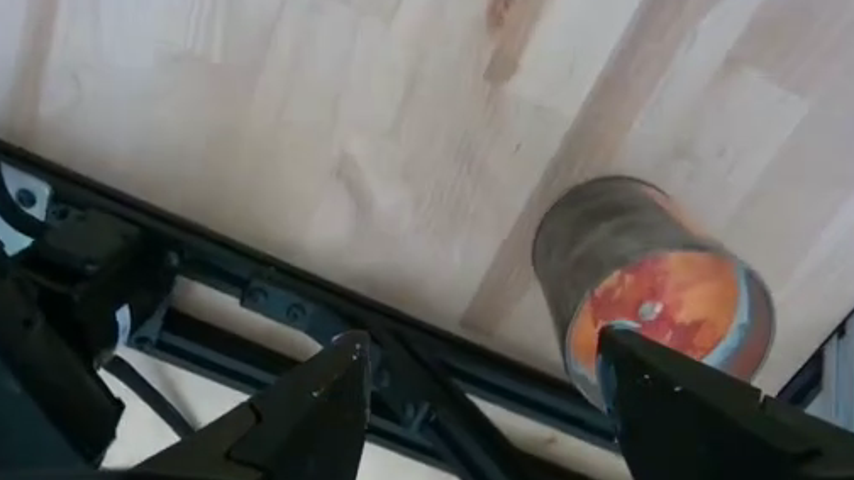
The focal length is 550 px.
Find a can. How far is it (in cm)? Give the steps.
Location: (634, 270)
Opposite edges: (553, 317), (739, 259)
Apparent size = sqrt((739 - 553)**2 + (317 - 259)**2) = 195 px
True size ~ 7.0 cm
Depth = focal length * true size / apparent size = 550 * 7.0 / 195 = 19.7 cm
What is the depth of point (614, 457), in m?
0.334
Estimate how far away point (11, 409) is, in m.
0.149
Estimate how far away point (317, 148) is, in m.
0.272
